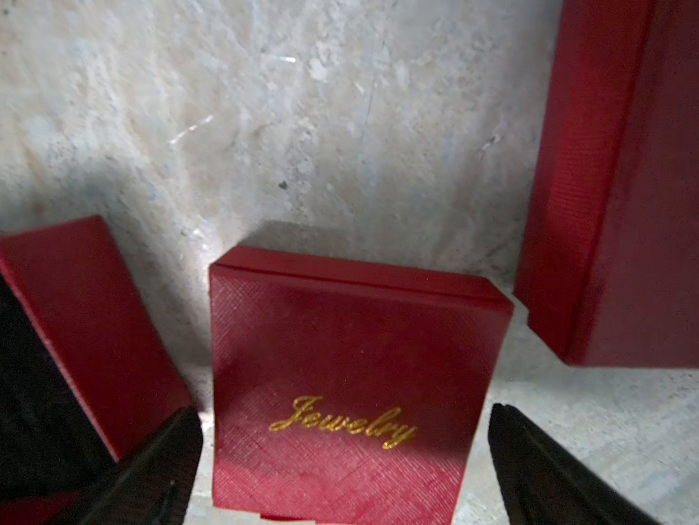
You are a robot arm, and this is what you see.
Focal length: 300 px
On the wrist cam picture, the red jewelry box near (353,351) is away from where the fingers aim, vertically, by 1.0 inches up.
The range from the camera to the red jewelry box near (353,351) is 3.4 inches.
